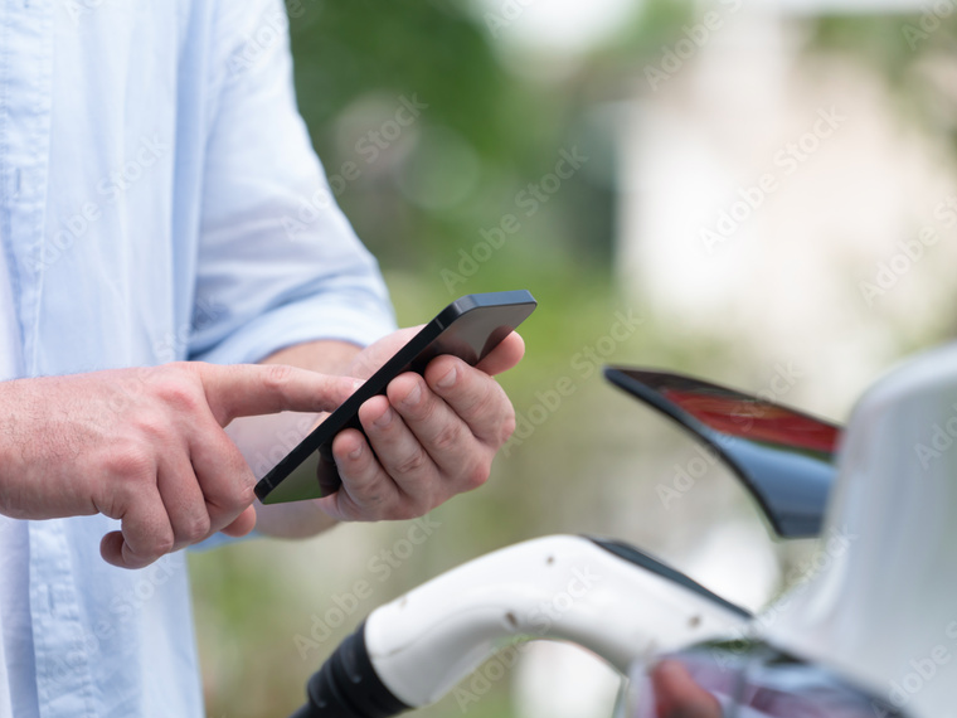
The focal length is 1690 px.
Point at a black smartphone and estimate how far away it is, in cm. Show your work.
Pixel: (431, 341)
Edges: (257, 498), (526, 291)
Size in the image = sqrt((526 - 257)^2 + (498 - 291)^2) = 339 px
True size: about 16.7 cm
Depth = focal length * true size / size in the image = 1690 * 16.7 / 339 = 83.3 cm
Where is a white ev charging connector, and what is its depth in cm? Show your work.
Pixel: (539, 607)
Edges: (365, 638), (743, 611)
Size in the image = sqrt((743 - 365)^2 + (638 - 611)^2) = 379 px
True size: about 16.7 cm
Depth = focal length * true size / size in the image = 1690 * 16.7 / 379 = 74.5 cm
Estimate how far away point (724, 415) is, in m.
0.782
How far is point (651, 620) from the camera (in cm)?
69.7
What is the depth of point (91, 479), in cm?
81.3
